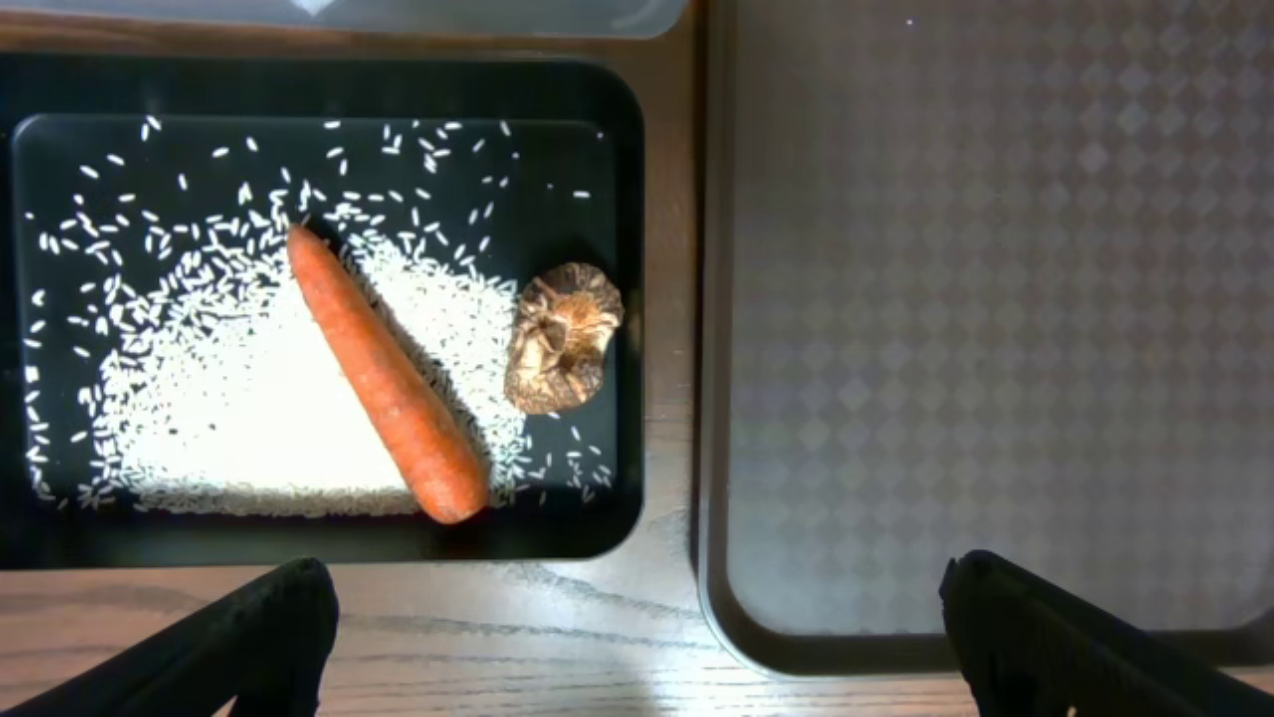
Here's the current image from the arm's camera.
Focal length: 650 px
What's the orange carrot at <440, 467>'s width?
Approx. 0.023 metres.
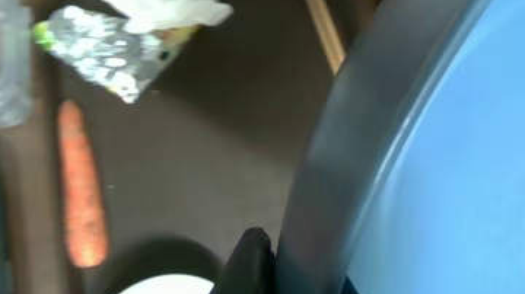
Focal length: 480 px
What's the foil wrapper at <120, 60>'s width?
Approx. 0.061 metres.
